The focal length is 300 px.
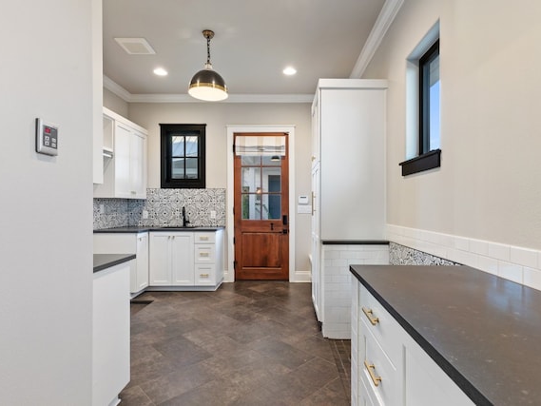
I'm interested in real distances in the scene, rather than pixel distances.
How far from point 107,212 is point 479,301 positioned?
412 cm

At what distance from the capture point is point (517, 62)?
1.18 meters

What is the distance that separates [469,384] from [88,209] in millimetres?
1432

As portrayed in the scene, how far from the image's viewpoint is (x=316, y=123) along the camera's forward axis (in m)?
3.03

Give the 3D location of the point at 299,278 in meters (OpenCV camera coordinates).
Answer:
(0.43, 1.14, 4.54)

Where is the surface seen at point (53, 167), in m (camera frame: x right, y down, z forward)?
(-0.82, -0.13, 1.10)

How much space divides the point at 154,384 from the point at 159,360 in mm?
306

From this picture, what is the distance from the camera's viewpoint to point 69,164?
1184 mm

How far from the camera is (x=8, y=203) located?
898 mm

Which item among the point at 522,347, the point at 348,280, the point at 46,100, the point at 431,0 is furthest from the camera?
the point at 348,280

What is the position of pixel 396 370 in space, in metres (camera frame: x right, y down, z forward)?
(0.37, 0.50, 0.90)

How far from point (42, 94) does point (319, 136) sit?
6.90 feet

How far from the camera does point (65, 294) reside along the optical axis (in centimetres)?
116

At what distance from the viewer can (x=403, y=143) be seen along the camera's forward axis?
2.33 meters

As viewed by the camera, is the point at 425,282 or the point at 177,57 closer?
the point at 425,282

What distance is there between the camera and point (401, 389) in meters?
0.85

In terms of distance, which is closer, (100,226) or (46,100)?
(46,100)

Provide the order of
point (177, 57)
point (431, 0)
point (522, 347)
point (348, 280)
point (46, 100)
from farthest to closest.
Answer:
point (177, 57) → point (348, 280) → point (431, 0) → point (46, 100) → point (522, 347)

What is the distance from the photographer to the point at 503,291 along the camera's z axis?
1078mm

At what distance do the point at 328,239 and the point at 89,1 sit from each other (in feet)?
7.55

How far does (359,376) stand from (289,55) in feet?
10.3

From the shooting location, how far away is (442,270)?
1399 mm

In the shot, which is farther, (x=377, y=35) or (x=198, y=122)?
(x=198, y=122)
